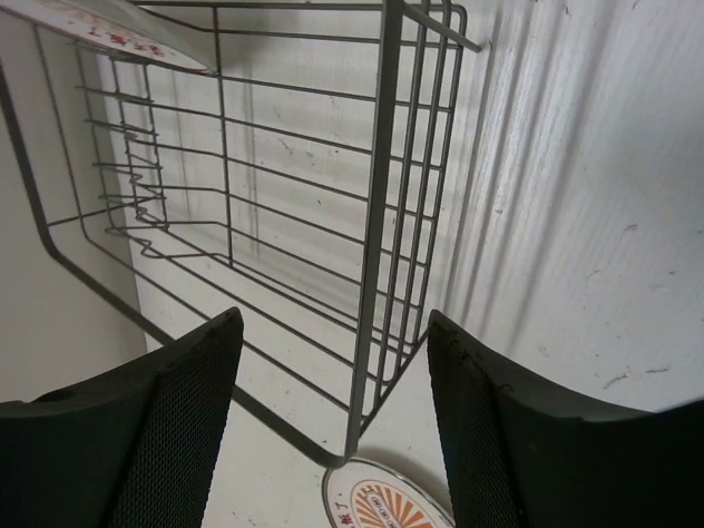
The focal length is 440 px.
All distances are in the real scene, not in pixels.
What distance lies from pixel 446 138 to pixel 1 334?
0.608m

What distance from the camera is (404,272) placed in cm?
30.5

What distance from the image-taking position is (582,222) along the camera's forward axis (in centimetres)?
22.2

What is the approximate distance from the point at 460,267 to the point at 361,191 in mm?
87

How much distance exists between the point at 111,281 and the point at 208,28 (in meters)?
0.436

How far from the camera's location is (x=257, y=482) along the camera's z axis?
1.887ft

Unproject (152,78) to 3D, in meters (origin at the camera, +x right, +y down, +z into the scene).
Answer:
(-0.191, -0.178, 0.417)

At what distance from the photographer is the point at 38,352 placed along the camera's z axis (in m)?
0.596

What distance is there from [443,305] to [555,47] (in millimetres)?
161

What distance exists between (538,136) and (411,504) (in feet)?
1.062

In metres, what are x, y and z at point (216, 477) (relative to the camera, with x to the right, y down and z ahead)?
(-0.210, 0.332, 0.667)

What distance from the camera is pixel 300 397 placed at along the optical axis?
0.441 m

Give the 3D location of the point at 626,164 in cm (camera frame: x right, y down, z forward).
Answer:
(12.8, -4.6, 20.1)

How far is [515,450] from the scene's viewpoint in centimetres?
6.9

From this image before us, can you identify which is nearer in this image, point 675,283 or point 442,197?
point 675,283

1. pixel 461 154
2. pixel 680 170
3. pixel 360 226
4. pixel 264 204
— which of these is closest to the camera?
pixel 680 170

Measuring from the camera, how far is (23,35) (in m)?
0.462

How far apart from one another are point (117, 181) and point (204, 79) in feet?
0.791

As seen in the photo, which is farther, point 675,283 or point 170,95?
point 170,95

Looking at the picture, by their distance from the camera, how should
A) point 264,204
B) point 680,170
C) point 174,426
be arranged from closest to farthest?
point 174,426 < point 680,170 < point 264,204

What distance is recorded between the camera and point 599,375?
0.241m

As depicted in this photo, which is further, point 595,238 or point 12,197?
point 12,197

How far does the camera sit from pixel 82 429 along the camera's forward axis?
0.062 metres
